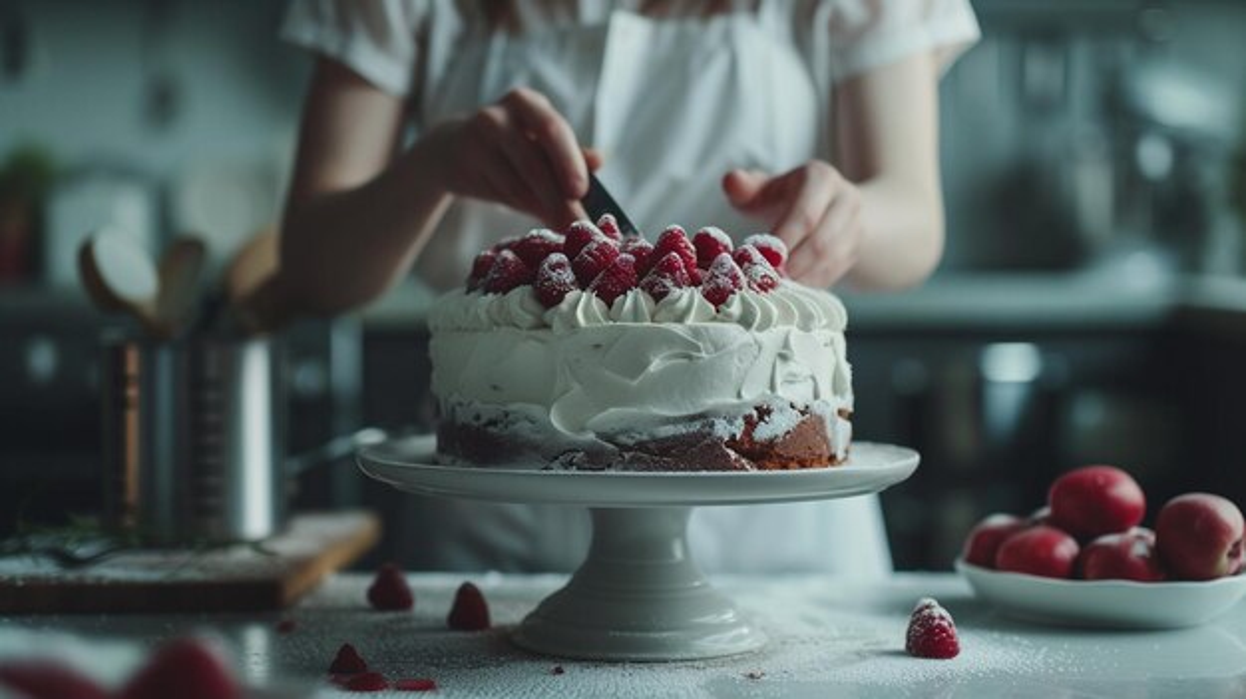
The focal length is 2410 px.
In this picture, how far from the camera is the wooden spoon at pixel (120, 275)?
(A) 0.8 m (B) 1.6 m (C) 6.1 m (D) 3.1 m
B

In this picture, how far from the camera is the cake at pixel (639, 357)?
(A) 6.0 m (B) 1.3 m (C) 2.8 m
B

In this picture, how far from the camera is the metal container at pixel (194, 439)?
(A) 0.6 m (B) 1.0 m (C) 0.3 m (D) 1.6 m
D

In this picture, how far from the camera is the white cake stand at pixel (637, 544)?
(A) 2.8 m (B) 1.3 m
B

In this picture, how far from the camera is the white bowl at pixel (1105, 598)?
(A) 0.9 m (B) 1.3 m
B

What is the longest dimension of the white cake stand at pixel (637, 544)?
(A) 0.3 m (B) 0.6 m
A

